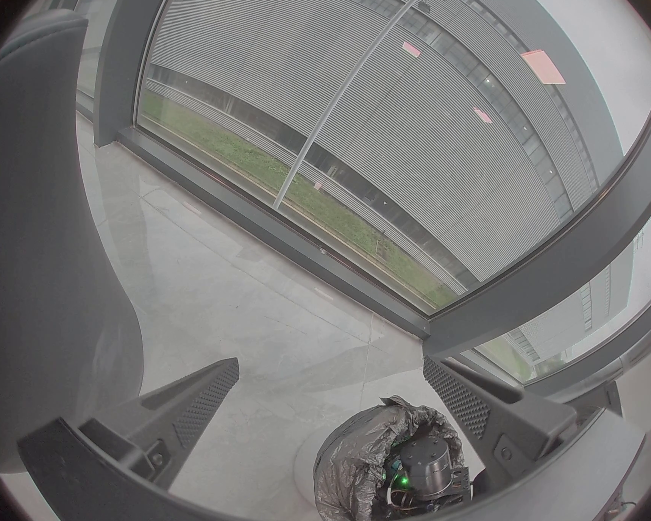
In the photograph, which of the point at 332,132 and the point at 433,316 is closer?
the point at 332,132

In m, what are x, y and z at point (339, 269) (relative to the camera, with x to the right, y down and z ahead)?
(0.044, 0.028, 0.595)

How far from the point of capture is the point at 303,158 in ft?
1.559

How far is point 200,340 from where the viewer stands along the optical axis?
32.7 centimetres

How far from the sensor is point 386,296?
2.110 feet

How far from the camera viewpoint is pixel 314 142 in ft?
1.459

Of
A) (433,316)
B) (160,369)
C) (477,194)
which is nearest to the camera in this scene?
(160,369)

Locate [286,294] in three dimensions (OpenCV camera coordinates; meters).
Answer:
(-0.100, 0.087, 0.501)

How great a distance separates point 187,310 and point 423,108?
2.155 feet

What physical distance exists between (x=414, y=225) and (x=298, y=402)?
52.5 centimetres

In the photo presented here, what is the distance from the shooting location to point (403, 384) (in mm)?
533

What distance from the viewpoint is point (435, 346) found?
606 mm

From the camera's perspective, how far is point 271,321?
43.5 cm

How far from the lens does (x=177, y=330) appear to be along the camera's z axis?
1.027 feet

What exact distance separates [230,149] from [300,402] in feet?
2.213

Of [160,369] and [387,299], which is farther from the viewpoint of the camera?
[387,299]

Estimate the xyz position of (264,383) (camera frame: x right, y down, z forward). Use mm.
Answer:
(-123, 246, 346)

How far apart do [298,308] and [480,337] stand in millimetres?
562

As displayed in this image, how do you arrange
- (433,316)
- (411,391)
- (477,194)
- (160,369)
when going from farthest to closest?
(433,316)
(411,391)
(477,194)
(160,369)

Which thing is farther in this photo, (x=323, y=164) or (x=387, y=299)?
(x=387, y=299)

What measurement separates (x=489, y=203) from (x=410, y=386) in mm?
597

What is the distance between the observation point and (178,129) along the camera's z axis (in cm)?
46.7

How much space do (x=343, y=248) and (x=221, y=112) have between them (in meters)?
0.542
